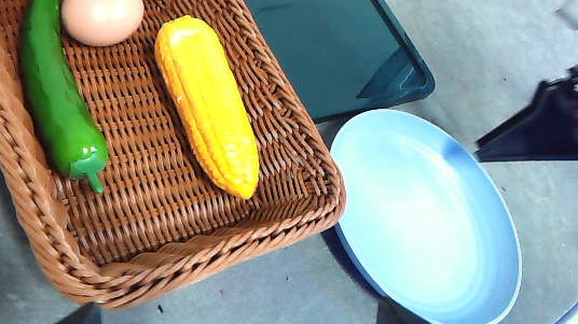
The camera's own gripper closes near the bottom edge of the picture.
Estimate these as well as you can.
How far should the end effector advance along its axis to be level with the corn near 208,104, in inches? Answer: 8.5 in more.
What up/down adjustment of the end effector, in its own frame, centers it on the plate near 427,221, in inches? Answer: It's 4.1 in down in the gripper's frame.
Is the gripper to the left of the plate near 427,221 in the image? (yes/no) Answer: Yes
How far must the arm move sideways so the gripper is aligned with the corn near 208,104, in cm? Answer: 2.2 cm to the left, more or less.
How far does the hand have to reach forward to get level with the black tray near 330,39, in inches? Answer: 16.5 in more.
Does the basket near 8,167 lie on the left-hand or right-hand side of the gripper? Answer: It's left for the basket near 8,167.
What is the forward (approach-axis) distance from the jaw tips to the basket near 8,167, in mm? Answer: The basket near 8,167: 119 mm.
